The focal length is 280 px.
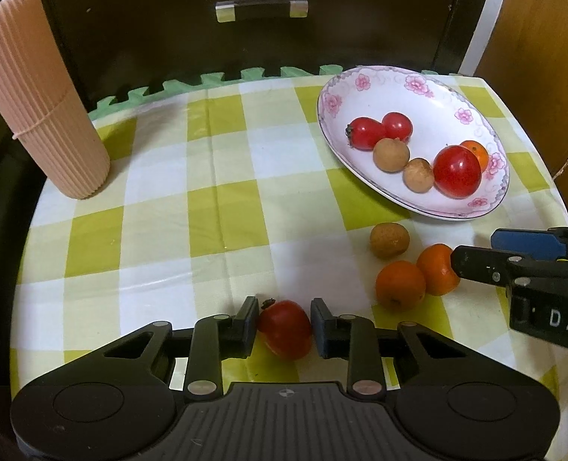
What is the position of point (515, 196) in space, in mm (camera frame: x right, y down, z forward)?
(242, -39, 218)

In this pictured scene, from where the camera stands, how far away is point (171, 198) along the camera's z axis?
0.21 metres

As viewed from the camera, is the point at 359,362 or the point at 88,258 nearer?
the point at 359,362

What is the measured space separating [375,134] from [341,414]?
0.21m

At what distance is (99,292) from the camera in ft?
0.56

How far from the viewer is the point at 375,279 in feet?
0.60

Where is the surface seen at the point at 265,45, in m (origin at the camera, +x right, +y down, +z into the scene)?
(-0.021, -0.208, 0.266)

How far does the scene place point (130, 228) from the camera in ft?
0.64

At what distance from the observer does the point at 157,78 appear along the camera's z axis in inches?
10.79

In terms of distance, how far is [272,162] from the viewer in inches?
8.93

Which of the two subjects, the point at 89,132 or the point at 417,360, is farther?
the point at 89,132

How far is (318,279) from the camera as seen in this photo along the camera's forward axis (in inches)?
7.21

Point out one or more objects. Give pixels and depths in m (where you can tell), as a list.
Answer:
- metal handle (262,9): 0.213 m
- wooden panel (541,62)
- pink ribbed cylinder (43,111)
- loose longan (389,240): 0.177 m
- small red tomato (284,333): 0.140 m
- white flowered plate (417,107): 0.251 m

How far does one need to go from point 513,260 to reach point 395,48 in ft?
0.98

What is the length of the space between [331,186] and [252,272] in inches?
3.64

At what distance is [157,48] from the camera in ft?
0.79

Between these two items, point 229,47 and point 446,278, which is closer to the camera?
point 446,278
